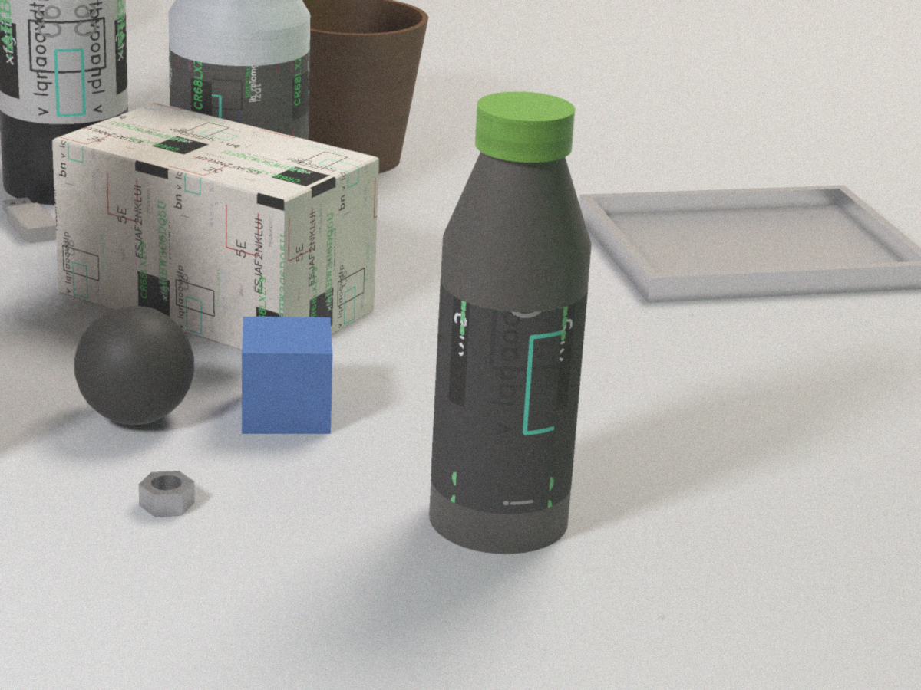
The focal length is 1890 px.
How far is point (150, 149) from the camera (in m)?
0.755
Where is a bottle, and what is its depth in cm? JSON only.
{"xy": [510, 333], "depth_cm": 58.2}
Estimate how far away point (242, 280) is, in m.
0.734
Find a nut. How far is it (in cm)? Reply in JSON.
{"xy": [166, 493], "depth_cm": 62.2}
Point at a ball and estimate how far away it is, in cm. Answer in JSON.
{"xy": [133, 365], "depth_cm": 65.9}
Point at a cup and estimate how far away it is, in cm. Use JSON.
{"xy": [364, 74], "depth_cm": 91.2}
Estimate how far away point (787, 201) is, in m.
0.921
